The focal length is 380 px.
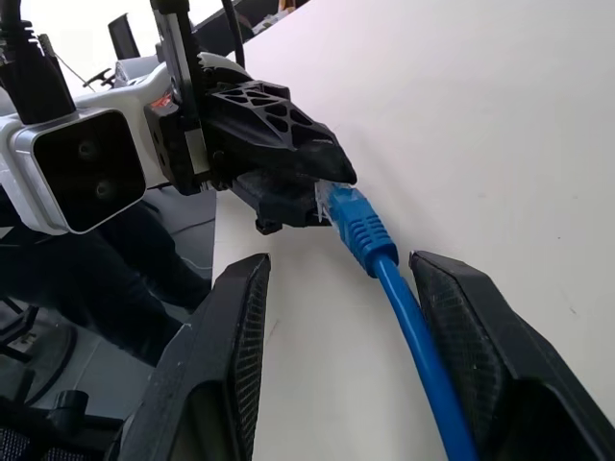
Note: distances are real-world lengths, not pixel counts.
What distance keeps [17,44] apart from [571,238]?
21.2cm

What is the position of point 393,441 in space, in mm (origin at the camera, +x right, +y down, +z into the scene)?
(32, 74, 132)

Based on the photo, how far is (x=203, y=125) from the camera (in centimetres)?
15.2

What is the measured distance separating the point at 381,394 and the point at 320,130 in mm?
101

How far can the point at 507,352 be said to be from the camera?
2.37 inches

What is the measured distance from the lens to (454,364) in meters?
0.075

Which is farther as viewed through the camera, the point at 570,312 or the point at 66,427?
the point at 66,427

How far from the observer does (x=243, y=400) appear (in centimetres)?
6.5

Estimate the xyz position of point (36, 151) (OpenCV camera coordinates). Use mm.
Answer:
(-93, -28, 130)

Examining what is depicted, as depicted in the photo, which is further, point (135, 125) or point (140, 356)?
point (140, 356)

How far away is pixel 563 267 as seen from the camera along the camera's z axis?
14.2 cm

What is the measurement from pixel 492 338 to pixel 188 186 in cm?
13.5

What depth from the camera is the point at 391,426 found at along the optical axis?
0.135 m

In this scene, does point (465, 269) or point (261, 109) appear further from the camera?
point (261, 109)

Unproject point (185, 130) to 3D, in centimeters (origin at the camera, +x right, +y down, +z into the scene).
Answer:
(-4.7, -4.1, 15.1)

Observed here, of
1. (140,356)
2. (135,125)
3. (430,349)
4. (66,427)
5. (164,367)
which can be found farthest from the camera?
(140,356)

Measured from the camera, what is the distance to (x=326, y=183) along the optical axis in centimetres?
12.9

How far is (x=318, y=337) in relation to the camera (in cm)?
17.6

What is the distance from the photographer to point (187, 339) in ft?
0.215

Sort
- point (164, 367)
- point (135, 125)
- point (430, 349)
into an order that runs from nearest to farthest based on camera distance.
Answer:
point (164, 367) < point (430, 349) < point (135, 125)

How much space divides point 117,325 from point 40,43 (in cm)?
83.2

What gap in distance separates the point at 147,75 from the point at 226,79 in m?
0.052
